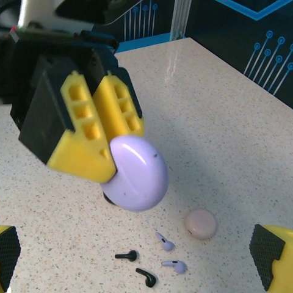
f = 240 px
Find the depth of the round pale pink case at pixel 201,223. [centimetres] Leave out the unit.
37.6
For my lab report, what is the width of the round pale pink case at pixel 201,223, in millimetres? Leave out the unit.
52
